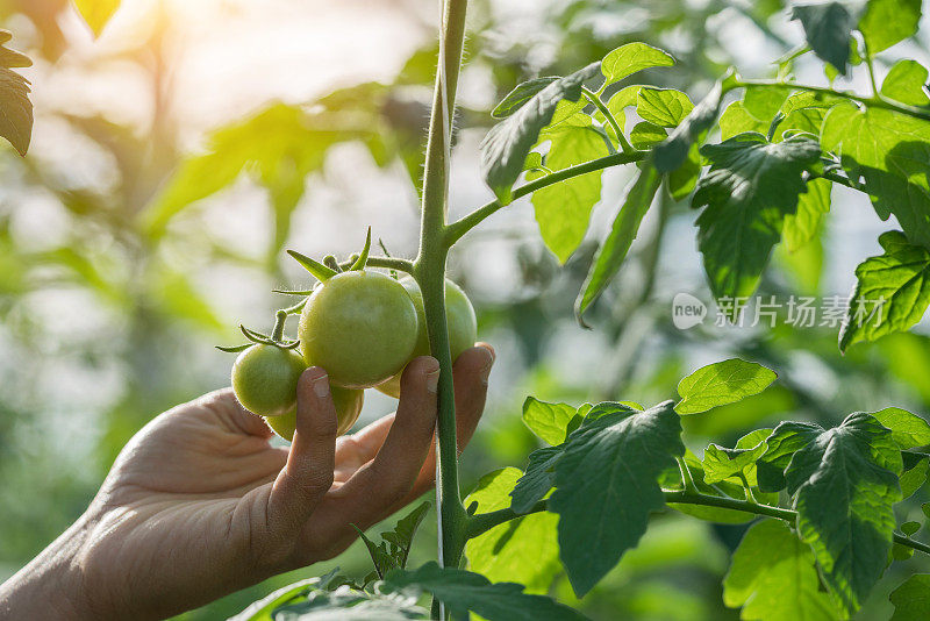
Prompt: Need the cluster of green tomatoes at (343, 340)'s length. [centimetres] A rough figure will do. Number only.
Response: 11

Prompt: what is distance of the plant branch at (534, 186) to the camera
[centimetres] A rough figure will do. Number only.
Response: 52

Prompt: Kindly provide the distance between the green leaf at (612, 487) and the plant branch at (534, 186). [centimetres] A rough figure will do. Number only.
Response: 14

Prompt: Work out whether the green leaf at (612, 487) or the cluster of green tomatoes at (343, 340) is the more distant one.
Response: cluster of green tomatoes

